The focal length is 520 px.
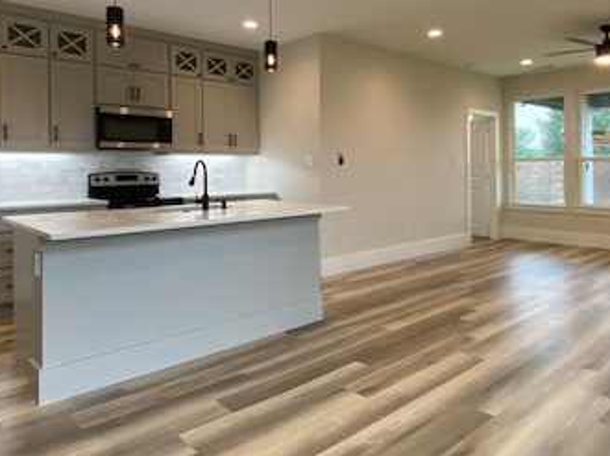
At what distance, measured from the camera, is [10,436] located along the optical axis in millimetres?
2623

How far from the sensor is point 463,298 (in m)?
4.92

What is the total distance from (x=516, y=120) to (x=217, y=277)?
6.78m

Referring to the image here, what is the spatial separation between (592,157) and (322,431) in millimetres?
6986

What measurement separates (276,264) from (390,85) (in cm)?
359

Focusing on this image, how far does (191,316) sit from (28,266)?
1.02 m

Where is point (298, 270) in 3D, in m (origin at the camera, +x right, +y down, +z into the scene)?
(-0.05, 0.31, 4.13)

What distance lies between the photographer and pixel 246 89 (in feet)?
21.0

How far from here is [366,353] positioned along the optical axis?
3.59 metres

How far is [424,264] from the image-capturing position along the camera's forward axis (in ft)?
21.3

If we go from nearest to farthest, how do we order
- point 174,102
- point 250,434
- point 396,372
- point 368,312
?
point 250,434 < point 396,372 < point 368,312 < point 174,102

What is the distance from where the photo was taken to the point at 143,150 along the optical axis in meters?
5.70

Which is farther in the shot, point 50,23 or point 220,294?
point 50,23

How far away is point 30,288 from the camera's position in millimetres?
3069

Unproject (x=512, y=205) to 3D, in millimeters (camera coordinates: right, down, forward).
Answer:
(3491, -421, 8619)

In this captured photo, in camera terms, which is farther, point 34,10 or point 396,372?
point 34,10

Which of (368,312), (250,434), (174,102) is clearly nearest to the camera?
(250,434)

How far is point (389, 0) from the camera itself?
453 centimetres

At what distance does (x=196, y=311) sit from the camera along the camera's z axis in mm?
3517

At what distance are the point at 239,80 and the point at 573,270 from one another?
4.62 m

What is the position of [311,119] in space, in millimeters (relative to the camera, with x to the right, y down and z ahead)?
(75, -1280, 5803)

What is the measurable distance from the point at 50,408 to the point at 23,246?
95 centimetres

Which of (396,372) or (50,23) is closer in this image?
(396,372)
